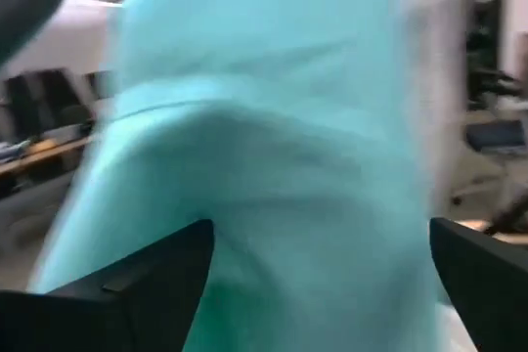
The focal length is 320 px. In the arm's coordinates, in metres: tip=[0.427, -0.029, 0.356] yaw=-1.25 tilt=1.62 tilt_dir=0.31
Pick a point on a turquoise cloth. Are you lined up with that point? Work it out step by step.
Turquoise cloth: at (276, 176)
Where the gripper would land if lowered vertically: (325, 234)
Gap right in the image: about -0.015 m
Gap up in the image: about 0.004 m
Image right, in the arm's axes = (cos(yaw), sin(yaw)) = (cos(-1.25), sin(-1.25)) = (0.315, -0.949)
Image up, in the arm's axes = (-sin(yaw), cos(yaw)) = (0.949, 0.315)
Move = gap right * image right + gap up * image up = -0.015 * (0.315, -0.949) + 0.004 * (0.949, 0.315) = (-0.001, 0.015) m
Goal = tip + move = (0.427, -0.029) + (-0.001, 0.015) = (0.426, -0.014) m
Distance to move = sqrt((-0.001)^2 + 0.015^2) = 0.015 m
Lined up (within 0.02 m)? 0.015 < 0.02, so yes
